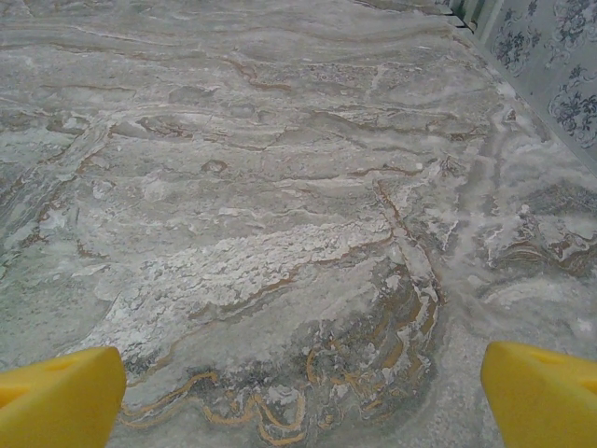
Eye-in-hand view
Measured from the camera, the spot at pixel (182, 81) is 26.8 cm away.
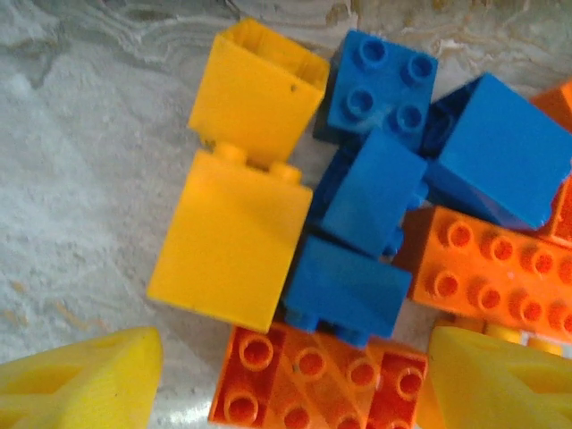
Measured from the camera, the spot at pixel (414, 378) is 10.8 cm away.
